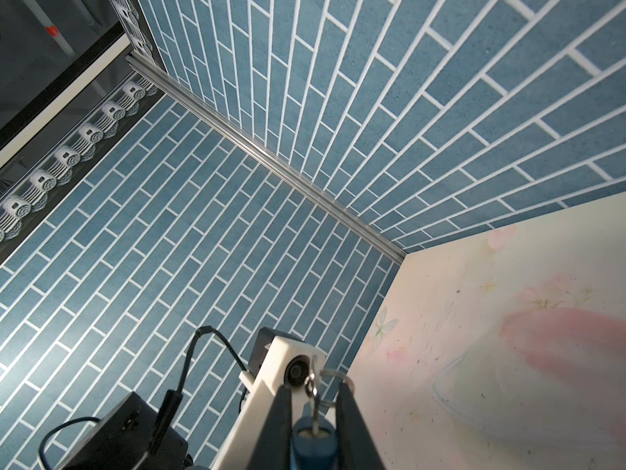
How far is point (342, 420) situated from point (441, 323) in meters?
0.46

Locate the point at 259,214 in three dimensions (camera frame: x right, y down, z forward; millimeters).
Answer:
(-150, -53, 755)

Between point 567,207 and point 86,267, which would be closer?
point 567,207

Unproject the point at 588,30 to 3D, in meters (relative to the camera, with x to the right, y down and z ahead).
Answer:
(0.243, -0.169, 0.243)

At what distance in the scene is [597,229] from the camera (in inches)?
12.42

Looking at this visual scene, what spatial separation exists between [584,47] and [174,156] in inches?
31.45

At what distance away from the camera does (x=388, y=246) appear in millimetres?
794

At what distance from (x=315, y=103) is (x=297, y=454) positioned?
1.739ft

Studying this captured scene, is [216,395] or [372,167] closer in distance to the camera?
[372,167]

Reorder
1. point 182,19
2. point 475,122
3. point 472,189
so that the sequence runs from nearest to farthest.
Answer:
1. point 475,122
2. point 472,189
3. point 182,19

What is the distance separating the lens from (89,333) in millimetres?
612

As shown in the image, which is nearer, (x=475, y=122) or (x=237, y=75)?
(x=475, y=122)

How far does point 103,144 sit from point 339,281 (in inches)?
28.67

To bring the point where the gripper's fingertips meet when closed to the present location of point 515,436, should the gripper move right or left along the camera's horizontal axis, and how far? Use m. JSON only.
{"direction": "right", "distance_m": 0.206}

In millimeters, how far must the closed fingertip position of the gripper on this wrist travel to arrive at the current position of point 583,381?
301

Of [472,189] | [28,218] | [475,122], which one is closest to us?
[475,122]

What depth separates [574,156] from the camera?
328 millimetres

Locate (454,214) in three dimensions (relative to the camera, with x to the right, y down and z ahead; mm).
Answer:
(287, -37, 542)

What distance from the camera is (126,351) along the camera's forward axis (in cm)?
61.9

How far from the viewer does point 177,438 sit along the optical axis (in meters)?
0.18

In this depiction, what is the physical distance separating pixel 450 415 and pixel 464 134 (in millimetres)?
362

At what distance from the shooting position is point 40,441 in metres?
0.55

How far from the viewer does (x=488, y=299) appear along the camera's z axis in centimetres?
40.0

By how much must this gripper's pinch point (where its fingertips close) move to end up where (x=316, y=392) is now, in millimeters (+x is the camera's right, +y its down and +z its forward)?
(3, -3, -3)

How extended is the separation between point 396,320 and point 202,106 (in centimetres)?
74.4

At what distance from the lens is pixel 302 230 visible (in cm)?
77.2

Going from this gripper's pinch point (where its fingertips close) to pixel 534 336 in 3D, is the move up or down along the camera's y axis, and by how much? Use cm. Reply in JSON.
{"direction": "down", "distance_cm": 5.6}
